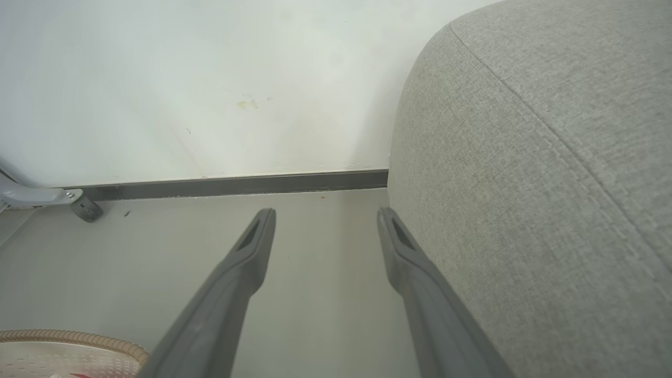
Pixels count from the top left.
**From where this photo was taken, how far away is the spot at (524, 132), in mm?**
I'd estimate 118 mm.

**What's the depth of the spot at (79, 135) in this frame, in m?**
Around 0.470 m.

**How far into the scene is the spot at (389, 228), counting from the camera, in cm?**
9.5 cm or so.

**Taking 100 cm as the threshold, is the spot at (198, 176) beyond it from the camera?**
no

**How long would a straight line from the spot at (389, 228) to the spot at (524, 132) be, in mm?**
Around 84 mm, point to point.

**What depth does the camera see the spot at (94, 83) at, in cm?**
Somewhere near 39.1 cm.

